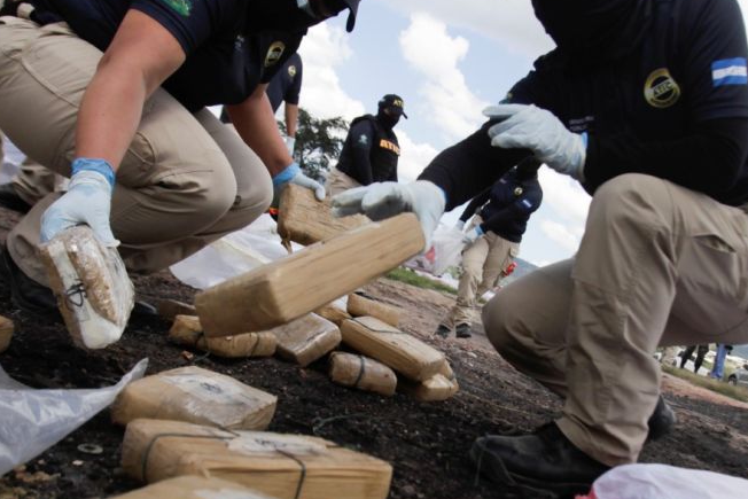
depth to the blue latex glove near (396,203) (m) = 1.30
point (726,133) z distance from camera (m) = 1.11
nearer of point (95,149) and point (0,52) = point (95,149)
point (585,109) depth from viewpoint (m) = 1.34
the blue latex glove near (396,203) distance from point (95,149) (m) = 0.49
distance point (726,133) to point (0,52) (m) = 1.02
